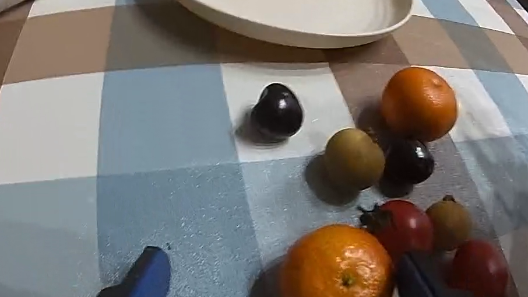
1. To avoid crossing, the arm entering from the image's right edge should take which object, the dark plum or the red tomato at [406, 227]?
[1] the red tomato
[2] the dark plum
1
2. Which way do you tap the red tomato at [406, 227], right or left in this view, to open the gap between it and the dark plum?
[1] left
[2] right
2
